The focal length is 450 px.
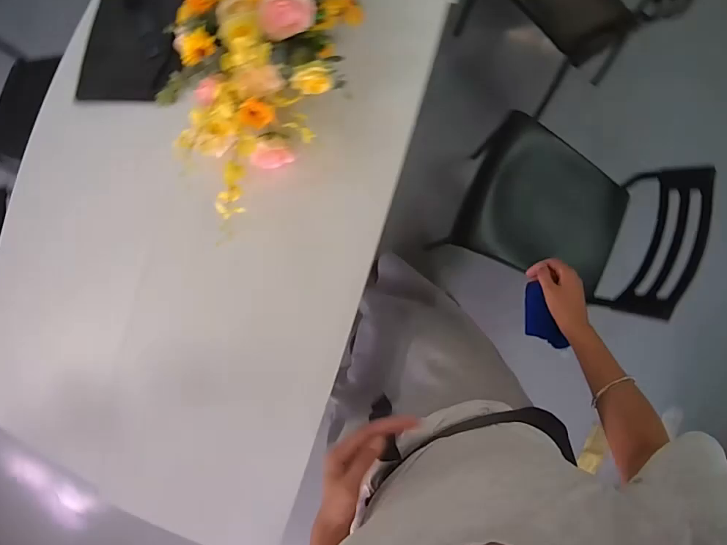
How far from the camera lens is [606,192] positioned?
1.052 metres

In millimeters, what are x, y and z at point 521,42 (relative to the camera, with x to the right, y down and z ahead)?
(656, -927, 1588)

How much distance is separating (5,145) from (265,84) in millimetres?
1134

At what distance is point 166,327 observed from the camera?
77.0cm

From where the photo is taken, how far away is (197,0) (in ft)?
2.032

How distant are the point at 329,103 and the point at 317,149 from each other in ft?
0.274

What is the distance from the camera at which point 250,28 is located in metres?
0.577

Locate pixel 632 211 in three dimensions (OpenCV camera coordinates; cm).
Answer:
(69.0, -15.0, 100.1)

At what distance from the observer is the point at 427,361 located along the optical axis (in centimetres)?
71.4

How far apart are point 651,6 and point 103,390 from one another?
1671 mm

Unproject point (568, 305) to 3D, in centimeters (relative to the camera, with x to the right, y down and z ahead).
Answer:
(27.6, 4.5, 56.2)

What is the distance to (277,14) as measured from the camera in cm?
56.5

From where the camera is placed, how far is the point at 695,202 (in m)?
0.785

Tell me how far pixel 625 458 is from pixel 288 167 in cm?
65.7

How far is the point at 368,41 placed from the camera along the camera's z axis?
711 millimetres

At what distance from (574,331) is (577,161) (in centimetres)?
68.3

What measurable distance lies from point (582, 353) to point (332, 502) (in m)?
0.355

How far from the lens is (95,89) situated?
2.359ft
